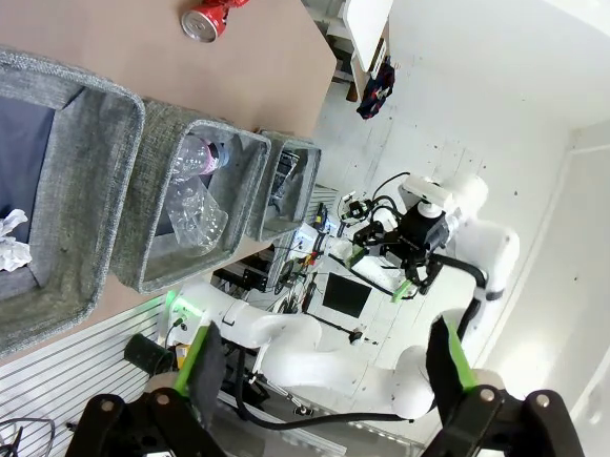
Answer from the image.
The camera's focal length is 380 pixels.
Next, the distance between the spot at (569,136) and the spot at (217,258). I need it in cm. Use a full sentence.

In the real scene, the spot at (569,136) and the spot at (217,258) are separated by 402.7 cm, point to point.

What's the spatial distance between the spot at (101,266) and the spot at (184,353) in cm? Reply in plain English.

Straight-line distance, the spot at (101,266) to the spot at (184,353): 80.0 cm.

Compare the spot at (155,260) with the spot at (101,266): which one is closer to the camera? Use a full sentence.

Measured from the camera, the closer of the spot at (155,260) and the spot at (101,266) is the spot at (101,266).

